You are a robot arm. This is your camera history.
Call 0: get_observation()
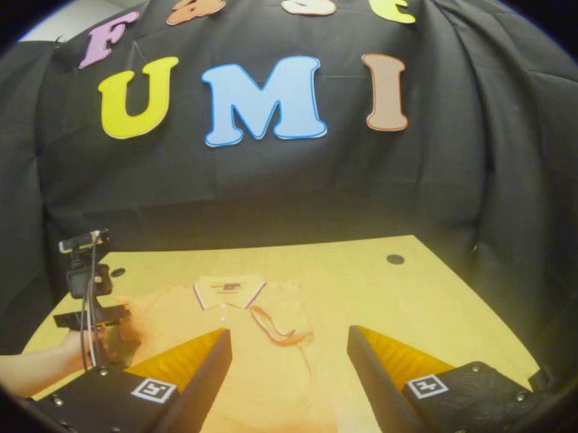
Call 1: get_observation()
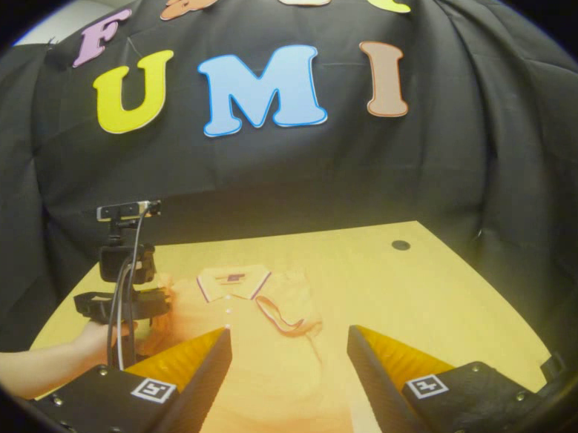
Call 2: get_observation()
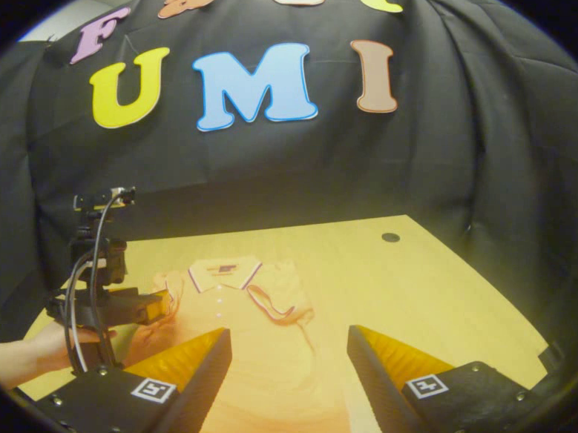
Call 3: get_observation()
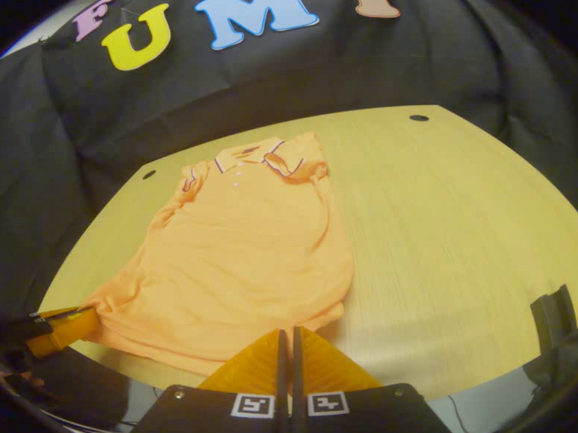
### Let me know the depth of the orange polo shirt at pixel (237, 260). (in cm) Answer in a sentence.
The orange polo shirt at pixel (237, 260) appears at a camera distance of 28.0 cm.

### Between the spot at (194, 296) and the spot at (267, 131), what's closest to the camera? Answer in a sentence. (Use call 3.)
Comparing the spot at (194, 296) with the spot at (267, 131), the nearer to the camera is the spot at (194, 296).

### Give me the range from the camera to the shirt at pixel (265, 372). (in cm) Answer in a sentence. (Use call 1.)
The camera is separated from the shirt at pixel (265, 372) by 28.1 cm.

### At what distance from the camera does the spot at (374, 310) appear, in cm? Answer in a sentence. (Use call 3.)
The spot at (374, 310) is at a depth of 19.7 cm.

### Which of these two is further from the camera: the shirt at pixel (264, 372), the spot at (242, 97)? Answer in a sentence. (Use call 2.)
Of the shirt at pixel (264, 372) and the spot at (242, 97), the camera is farther from the spot at (242, 97).

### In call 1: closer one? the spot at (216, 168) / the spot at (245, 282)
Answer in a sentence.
Comparing the spot at (216, 168) and the spot at (245, 282), the smaller distance from the camera belongs to the spot at (245, 282).

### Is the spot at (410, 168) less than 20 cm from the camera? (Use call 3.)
no

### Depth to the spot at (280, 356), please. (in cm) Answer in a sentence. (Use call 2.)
Seen from the camera, the spot at (280, 356) lies at a depth of 29.5 cm.

